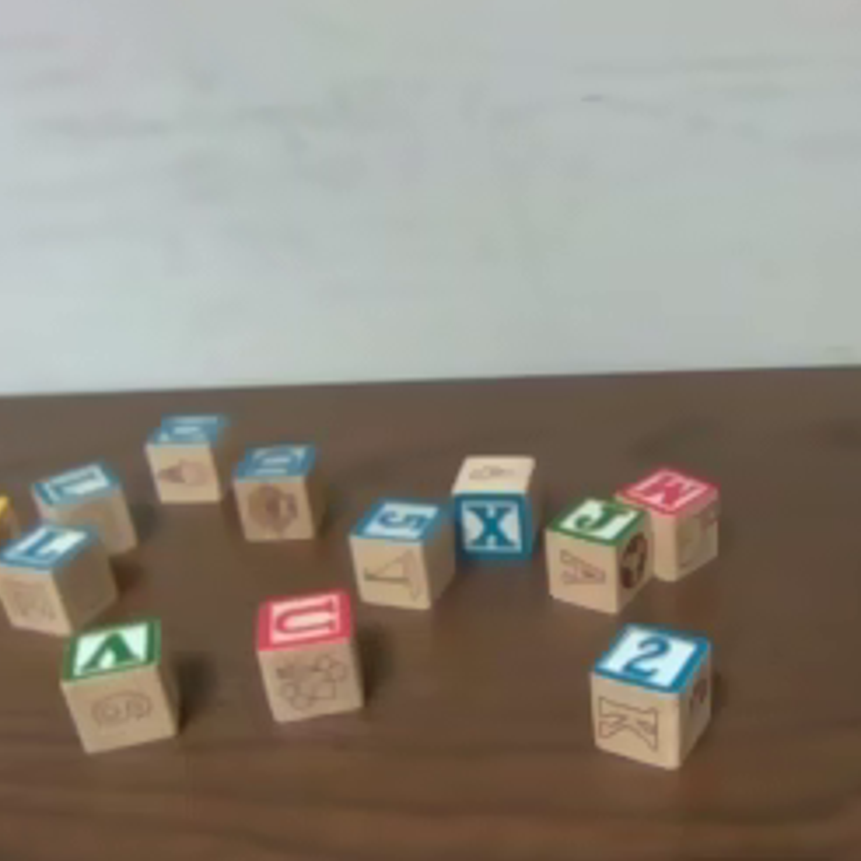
To pick up the cube at (652,673), how wide is it across, in centimetres? Spell it out.
four centimetres

